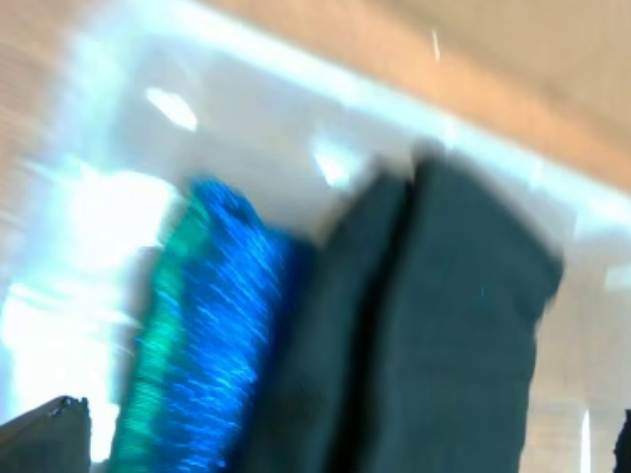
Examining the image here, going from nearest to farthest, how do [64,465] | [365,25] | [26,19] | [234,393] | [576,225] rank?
[64,465] < [234,393] < [576,225] < [26,19] < [365,25]

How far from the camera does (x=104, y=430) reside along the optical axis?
0.894ft

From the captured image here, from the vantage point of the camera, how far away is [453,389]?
29.2cm

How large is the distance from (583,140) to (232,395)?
40.4cm

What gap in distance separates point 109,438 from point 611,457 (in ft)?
1.178

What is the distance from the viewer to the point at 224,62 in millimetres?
356

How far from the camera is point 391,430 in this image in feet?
0.883

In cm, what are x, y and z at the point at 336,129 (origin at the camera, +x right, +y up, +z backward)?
(1.5, 7.3, -37.2)

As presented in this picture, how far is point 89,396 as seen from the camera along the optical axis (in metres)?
0.274

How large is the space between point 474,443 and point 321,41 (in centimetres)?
28.6

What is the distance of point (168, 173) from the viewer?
1.056 feet

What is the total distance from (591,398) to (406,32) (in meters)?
0.323

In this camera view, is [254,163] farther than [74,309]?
Yes

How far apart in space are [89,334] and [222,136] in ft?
0.454

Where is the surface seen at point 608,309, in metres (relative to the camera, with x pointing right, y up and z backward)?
(0.248, -0.062, -0.444)

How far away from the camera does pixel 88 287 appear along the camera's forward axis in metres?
0.288

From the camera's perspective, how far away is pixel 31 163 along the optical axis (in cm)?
29.3

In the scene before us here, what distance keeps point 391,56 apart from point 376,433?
0.927 ft

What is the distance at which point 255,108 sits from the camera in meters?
0.356

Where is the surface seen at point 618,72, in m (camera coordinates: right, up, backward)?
(0.256, 0.138, -0.442)

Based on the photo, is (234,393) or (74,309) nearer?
(234,393)

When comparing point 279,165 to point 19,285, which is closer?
point 19,285

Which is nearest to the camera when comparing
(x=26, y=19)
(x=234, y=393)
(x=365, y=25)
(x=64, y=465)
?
(x=64, y=465)
